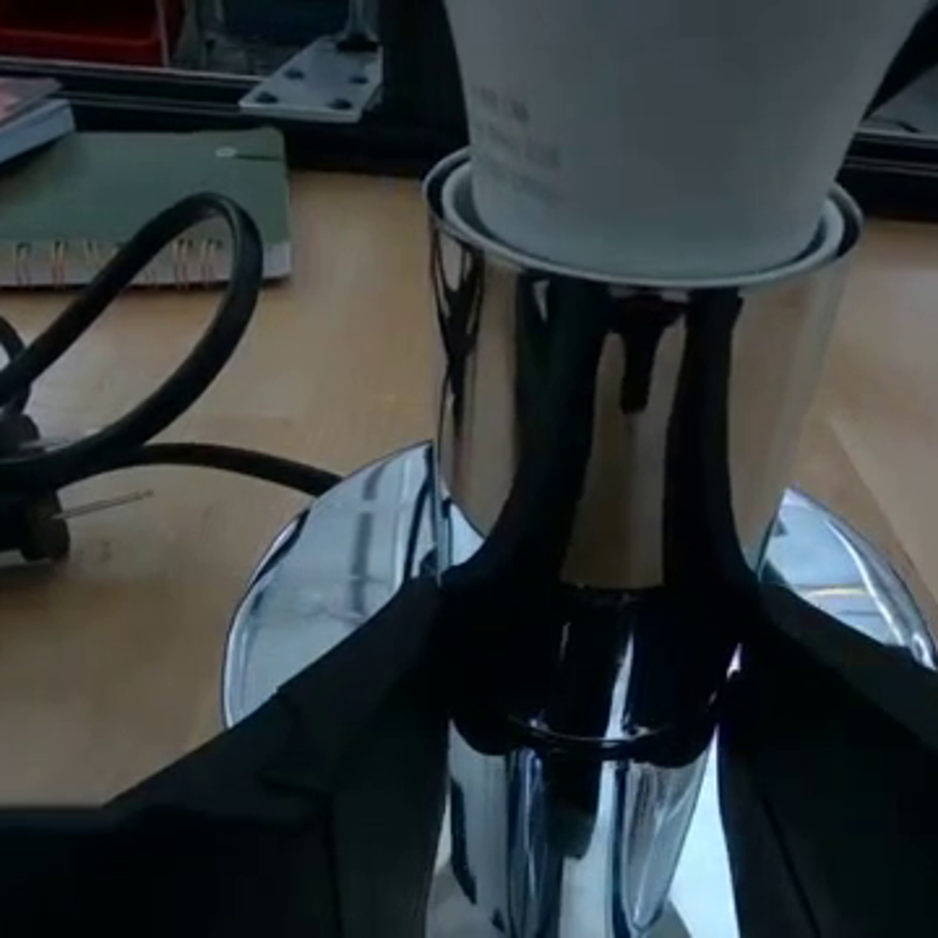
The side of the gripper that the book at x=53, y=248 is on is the left.
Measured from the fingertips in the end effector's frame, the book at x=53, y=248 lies 6.0 inches left, 1.3 inches up and 6.6 inches forward.
